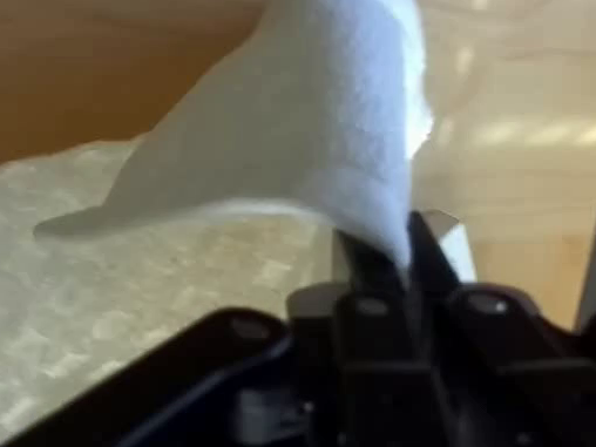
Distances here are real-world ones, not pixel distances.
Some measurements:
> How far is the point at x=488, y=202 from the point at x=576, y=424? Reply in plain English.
Best guess: 0.378 m.
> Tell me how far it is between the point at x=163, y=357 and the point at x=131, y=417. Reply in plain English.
Close to 0.014 m.
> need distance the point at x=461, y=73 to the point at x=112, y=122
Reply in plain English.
I get 0.186 m.
